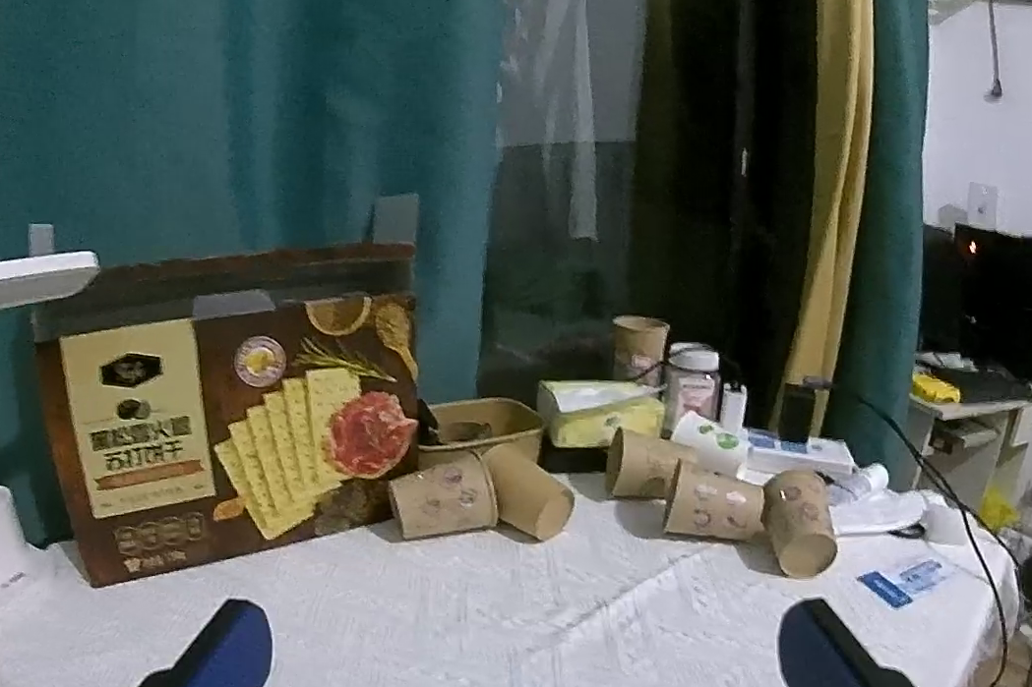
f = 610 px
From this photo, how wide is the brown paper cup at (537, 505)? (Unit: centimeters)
6 cm or so.

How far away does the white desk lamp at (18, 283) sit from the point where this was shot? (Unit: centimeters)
It's 27 cm away.

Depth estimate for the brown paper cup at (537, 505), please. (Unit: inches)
21 in or so.

